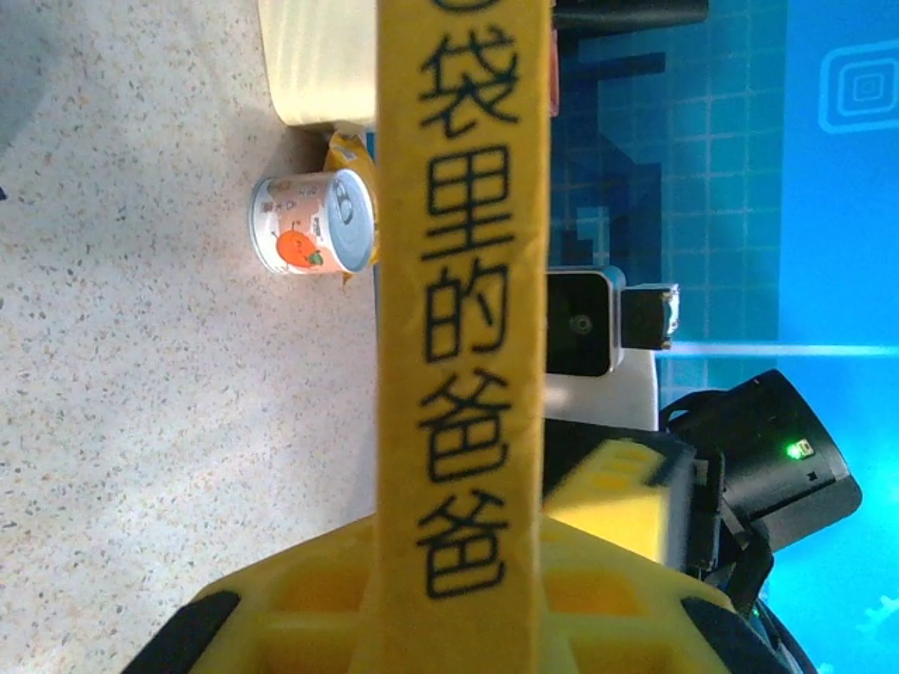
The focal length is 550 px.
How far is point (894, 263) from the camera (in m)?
0.507
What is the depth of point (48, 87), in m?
0.247
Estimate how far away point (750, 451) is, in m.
0.242
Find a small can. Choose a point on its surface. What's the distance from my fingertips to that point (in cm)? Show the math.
Where the fingertips would meet: pixel (456, 537), depth: about 9.3 cm
Small can: pixel (311, 225), depth: about 37.2 cm
Forward = object depth - fingertip depth = 37.2 - 9.3 = 27.9 cm
Right of the fingertips: about -9.5 cm
Down from the fingertips: about -11.0 cm
Straight-line distance = sqrt(forward^2 + right^2 + down^2) = sqrt(27.9^2 + (-9.5)^2 + (-11.0)^2) = 31.5 cm
